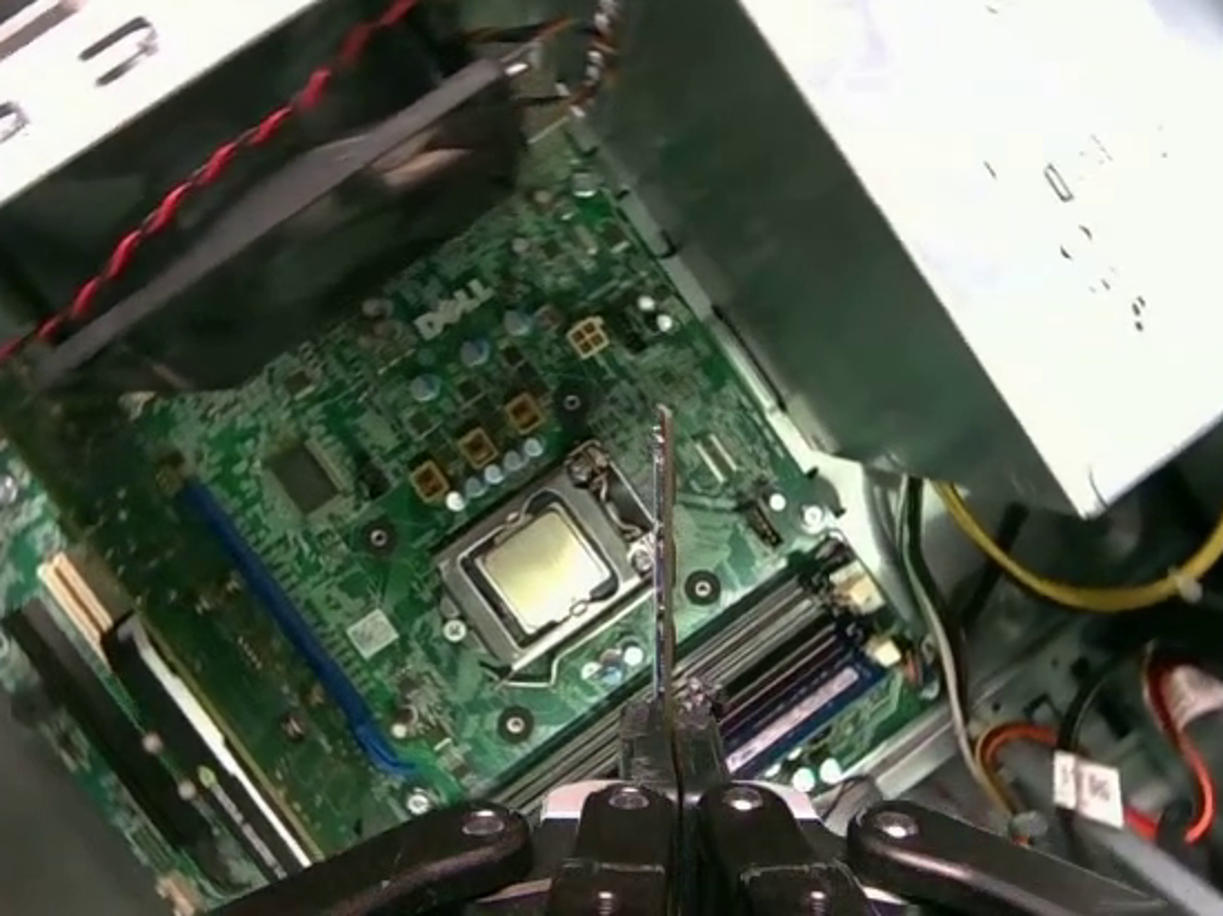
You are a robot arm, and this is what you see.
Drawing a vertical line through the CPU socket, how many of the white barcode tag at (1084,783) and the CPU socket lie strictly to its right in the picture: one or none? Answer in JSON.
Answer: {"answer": "one"}
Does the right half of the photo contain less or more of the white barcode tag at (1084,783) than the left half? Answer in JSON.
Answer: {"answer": "more"}
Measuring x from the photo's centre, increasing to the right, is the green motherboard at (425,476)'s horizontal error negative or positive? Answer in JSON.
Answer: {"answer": "negative"}
